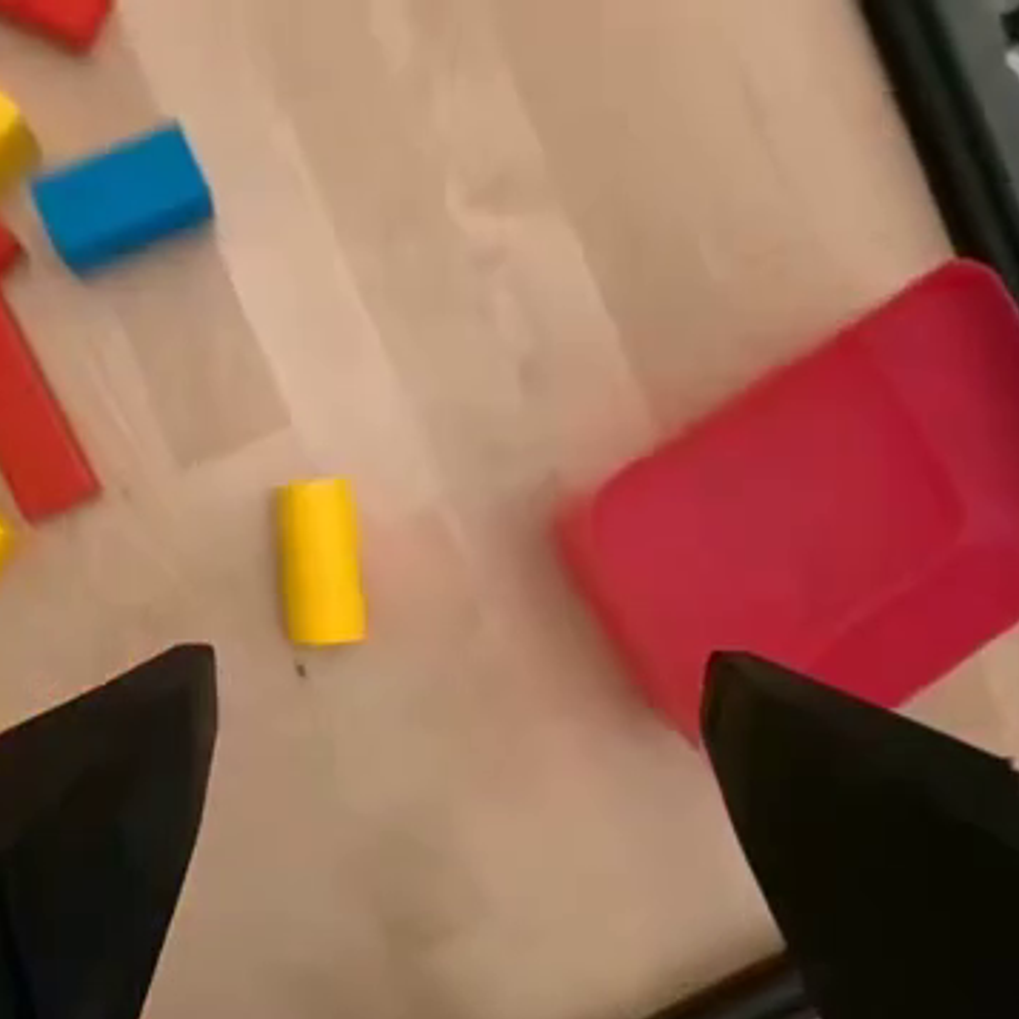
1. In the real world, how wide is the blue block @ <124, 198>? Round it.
3 cm
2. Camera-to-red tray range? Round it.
39 cm
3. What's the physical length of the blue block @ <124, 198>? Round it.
6 cm
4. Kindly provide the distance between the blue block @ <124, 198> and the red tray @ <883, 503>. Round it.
33 cm
